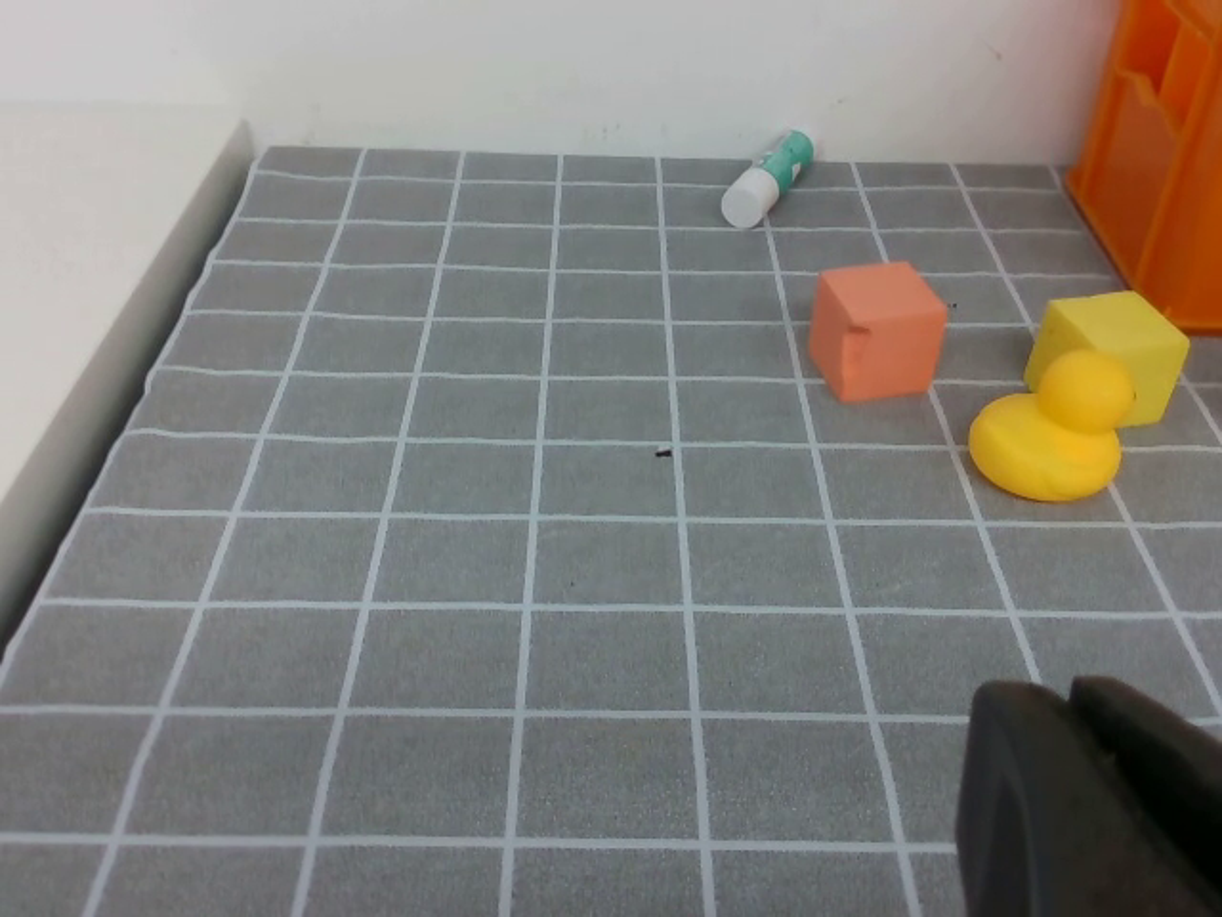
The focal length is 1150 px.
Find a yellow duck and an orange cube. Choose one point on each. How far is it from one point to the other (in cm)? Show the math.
Yellow duck: pixel (1045, 444), depth ~ 38.2 cm
Orange cube: pixel (881, 319), depth ~ 40.8 cm
Offset across the image ~ 6.5 cm
Depth offset = 40.8 - 38.2 = 2.6 cm
Total distance = sqrt(offset across the image**2 + depth offset**2) = sqrt(6.5**2 + 2.6**2) = 7.0 cm
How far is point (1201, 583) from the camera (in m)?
0.363
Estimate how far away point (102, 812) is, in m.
0.294
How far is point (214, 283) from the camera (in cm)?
48.5
